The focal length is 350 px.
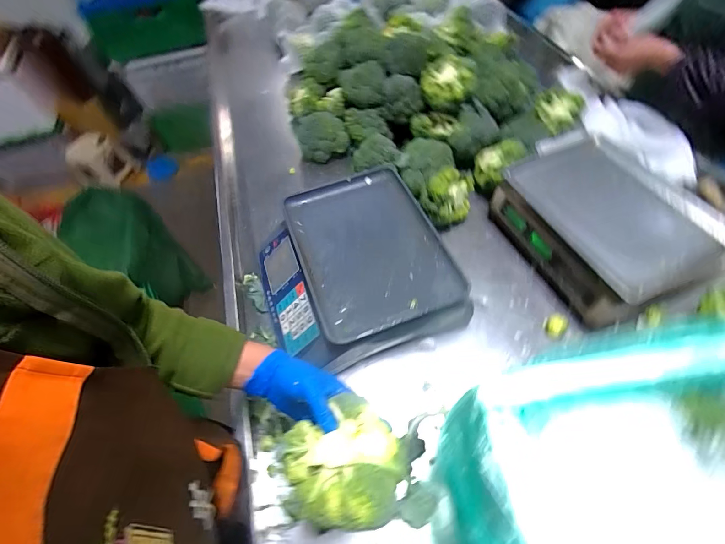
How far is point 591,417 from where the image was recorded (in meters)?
0.342

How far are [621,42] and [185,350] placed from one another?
1115mm

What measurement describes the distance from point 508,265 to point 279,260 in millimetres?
467

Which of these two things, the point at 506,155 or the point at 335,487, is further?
the point at 506,155

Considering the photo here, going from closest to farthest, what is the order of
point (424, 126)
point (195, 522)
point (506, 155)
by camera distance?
point (195, 522) → point (506, 155) → point (424, 126)

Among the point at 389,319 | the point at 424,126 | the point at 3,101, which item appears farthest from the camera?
the point at 3,101

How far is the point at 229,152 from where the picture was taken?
1.021 m

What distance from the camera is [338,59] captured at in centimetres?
95.6

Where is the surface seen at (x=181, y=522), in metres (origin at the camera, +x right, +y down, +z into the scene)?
(-0.147, 0.204, 0.284)

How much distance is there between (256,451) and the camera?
0.574 m

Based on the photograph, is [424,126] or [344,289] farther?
[424,126]

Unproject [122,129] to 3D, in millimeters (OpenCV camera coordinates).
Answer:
(-1431, -849, 2086)

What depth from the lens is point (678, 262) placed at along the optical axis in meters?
0.582

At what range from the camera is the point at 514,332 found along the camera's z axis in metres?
0.648

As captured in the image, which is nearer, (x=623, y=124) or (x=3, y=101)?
(x=623, y=124)

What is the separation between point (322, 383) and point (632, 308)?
1.681ft

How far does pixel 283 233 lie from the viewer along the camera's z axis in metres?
0.689

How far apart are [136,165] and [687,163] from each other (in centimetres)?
253.1

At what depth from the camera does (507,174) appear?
72.2 cm

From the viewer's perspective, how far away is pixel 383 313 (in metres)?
0.545

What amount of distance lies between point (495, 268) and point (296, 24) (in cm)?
124.4

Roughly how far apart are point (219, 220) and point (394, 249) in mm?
451

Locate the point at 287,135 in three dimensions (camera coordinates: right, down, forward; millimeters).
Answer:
(-242, -443, 1132)
